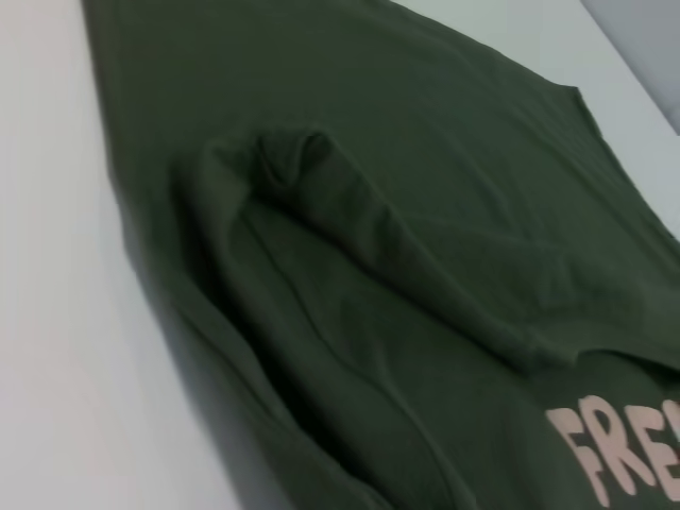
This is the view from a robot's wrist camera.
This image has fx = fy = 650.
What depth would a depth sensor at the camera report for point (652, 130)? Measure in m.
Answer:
Approx. 0.800 m
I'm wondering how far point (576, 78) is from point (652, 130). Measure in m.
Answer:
Approx. 0.148 m
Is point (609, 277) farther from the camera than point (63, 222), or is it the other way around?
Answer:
Point (609, 277)
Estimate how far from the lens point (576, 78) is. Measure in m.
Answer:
Approx. 0.727 m
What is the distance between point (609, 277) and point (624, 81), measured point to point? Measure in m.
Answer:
Approx. 0.536 m
